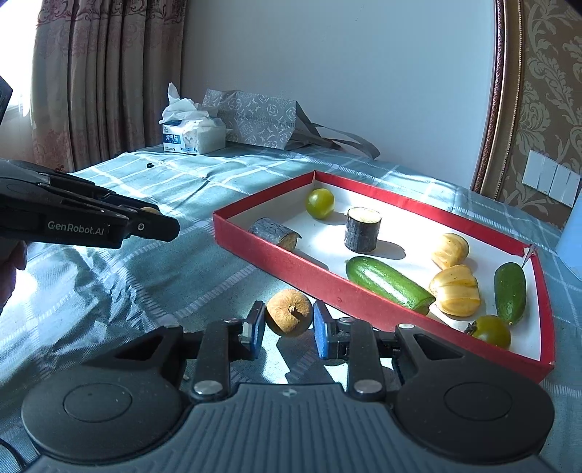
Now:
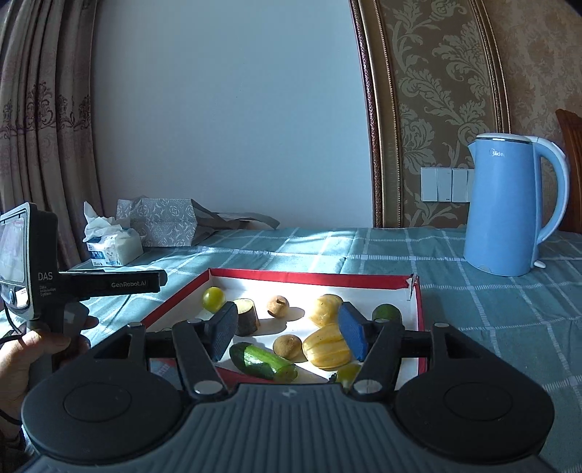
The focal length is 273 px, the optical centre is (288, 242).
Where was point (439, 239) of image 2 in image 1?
[535, 226]
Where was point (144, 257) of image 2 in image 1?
[225, 151]
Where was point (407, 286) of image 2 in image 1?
[523, 255]
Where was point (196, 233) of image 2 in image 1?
[290, 139]
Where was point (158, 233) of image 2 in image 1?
[247, 130]
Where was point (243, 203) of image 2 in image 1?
[339, 126]
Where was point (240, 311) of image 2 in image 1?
[363, 221]
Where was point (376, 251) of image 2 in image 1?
[481, 212]
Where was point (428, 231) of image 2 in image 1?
[525, 214]
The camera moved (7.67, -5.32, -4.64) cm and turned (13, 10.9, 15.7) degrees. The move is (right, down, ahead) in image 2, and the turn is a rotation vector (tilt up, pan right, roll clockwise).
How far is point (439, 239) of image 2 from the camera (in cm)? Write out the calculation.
Same point in image 1: (535, 226)
Lens distortion: too large to triangulate
Depth by eye ~ 51.2 cm
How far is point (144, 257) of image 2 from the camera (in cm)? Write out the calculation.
Same point in image 1: (225, 151)
Lens distortion: too large to triangulate
Depth by eye ~ 61.1 cm
